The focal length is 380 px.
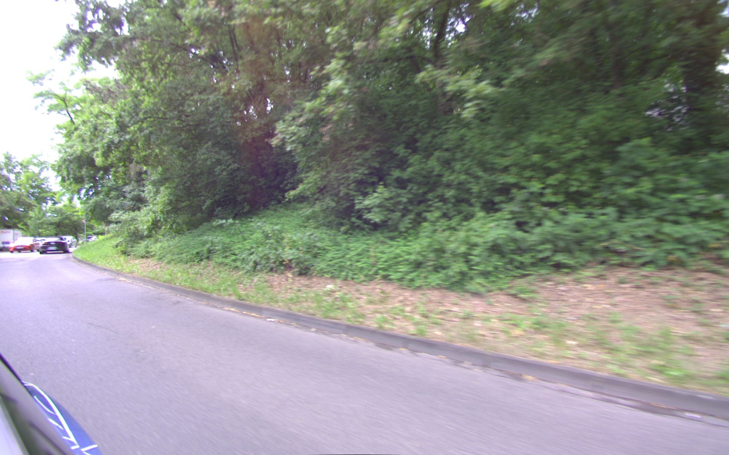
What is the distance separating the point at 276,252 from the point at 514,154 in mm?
5420

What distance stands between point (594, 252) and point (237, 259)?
26.9 feet

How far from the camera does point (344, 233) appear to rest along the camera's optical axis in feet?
28.7

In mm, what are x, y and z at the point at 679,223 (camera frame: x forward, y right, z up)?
(4834, 4088, 33)

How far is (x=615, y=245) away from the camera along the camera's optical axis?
555cm

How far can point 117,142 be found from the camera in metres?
11.2

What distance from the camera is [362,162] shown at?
26.1ft

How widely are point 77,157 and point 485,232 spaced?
108ft

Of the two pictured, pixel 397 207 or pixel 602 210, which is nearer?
pixel 602 210

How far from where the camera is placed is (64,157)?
28796mm

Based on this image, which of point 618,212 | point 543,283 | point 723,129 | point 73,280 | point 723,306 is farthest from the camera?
point 73,280

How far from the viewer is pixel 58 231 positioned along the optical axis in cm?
6508

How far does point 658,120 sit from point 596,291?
296cm

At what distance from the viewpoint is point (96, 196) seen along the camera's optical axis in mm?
29716

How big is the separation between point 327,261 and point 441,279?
270 centimetres

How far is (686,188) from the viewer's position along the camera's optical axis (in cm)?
503

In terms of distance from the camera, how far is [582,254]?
18.0 ft

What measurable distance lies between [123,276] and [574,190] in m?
12.7

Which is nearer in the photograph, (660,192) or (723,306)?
(723,306)

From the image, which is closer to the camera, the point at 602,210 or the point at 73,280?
the point at 602,210

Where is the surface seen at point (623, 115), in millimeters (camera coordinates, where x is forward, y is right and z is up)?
(6005, 4200, 1709)

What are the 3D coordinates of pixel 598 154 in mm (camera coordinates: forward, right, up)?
(6163, 3909, 1130)

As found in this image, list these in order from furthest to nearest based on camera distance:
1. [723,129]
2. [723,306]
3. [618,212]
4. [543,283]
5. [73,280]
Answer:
[73,280]
[723,129]
[618,212]
[543,283]
[723,306]
